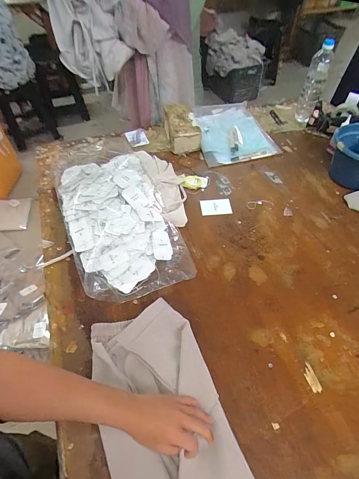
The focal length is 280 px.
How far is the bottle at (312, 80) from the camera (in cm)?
99.6
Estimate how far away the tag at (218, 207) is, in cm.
85.3
